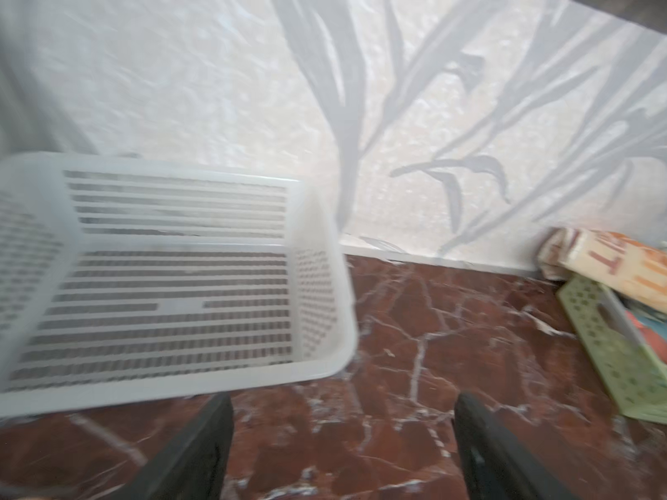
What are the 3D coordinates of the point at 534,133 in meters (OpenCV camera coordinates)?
(0.280, -0.151, 0.380)

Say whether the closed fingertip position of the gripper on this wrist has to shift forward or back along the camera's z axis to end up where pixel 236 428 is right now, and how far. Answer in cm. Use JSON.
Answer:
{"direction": "forward", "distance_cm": 18.3}

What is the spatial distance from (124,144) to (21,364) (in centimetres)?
25.1

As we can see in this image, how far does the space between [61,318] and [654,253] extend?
0.79 meters

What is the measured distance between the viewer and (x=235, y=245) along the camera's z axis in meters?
0.41

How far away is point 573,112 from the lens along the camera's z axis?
360 millimetres

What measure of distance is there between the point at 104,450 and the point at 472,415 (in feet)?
1.03

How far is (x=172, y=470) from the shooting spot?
0.07 metres

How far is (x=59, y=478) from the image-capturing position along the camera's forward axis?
233 mm

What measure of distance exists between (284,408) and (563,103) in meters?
0.49

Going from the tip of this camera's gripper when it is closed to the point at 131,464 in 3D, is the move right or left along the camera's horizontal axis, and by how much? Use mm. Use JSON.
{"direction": "left", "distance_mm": 175}

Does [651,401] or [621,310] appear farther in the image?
[621,310]

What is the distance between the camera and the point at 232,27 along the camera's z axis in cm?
29.5

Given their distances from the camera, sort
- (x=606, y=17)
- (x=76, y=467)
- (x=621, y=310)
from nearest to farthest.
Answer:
(x=76, y=467)
(x=606, y=17)
(x=621, y=310)

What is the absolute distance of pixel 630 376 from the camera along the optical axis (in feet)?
1.18

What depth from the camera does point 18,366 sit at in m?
0.27

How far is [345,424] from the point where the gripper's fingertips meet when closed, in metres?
0.24

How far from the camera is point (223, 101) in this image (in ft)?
1.12

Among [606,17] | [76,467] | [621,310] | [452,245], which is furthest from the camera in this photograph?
[452,245]

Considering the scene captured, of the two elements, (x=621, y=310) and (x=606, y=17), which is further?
(x=621, y=310)

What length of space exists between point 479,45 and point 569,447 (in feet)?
1.48

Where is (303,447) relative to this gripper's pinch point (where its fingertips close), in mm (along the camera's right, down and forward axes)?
(-31, 130, 183)

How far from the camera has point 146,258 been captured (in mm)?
373

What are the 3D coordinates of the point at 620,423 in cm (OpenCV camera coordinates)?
(38.0, 21.4, 35.9)

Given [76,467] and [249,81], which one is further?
[249,81]

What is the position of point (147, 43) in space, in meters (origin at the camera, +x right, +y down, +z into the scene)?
(-0.196, -0.204, 0.303)
